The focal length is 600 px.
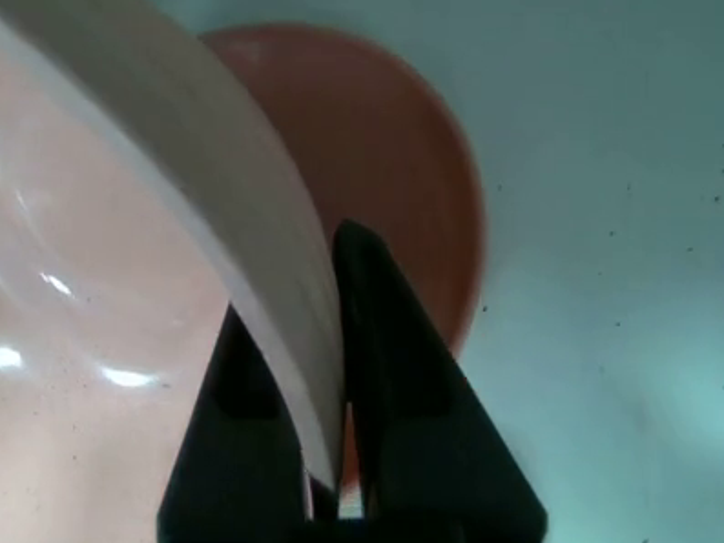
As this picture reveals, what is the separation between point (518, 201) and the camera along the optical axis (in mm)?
140

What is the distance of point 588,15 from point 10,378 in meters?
0.17

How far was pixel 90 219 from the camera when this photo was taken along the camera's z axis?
0.434 ft

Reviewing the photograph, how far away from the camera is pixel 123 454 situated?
14.1cm

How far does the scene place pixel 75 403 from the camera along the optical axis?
144 mm

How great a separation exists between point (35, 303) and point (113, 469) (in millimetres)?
47

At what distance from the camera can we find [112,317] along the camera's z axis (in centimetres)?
14.2

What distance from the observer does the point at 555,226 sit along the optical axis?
136 millimetres

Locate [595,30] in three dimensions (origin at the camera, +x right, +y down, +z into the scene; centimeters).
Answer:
(5.5, -5.8, 14.8)

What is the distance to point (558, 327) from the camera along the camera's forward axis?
134 millimetres

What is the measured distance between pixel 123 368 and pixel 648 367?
0.12 metres

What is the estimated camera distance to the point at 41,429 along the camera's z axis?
14.2 centimetres

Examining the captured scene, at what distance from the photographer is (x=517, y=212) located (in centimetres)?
14.0

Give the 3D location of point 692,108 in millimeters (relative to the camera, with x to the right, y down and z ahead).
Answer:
(70, -35, 136)

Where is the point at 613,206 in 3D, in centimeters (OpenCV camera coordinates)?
(5.3, -1.4, 13.4)

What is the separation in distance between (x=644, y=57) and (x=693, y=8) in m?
0.02

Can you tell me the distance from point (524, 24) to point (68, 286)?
134 millimetres

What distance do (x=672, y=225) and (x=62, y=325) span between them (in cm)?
14.3
